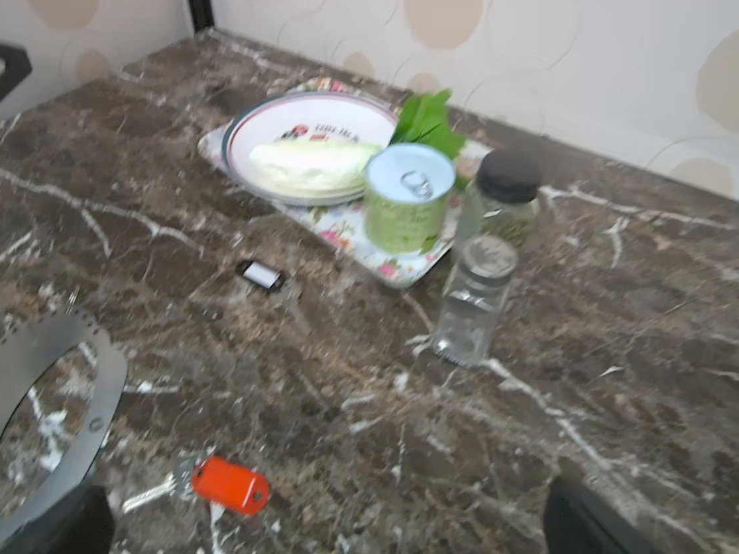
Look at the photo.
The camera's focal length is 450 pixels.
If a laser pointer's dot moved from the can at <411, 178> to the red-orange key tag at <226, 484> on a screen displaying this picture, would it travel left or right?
Left

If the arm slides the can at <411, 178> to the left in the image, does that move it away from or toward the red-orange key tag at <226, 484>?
Toward

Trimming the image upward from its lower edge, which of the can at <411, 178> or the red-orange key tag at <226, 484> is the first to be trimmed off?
The red-orange key tag

